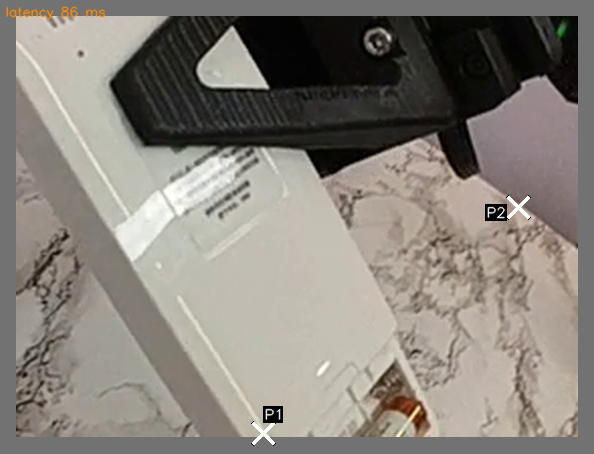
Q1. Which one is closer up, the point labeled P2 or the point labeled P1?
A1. Pretty sure it's the point labeled P1.

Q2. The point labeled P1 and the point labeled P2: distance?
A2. About 21.4 in.

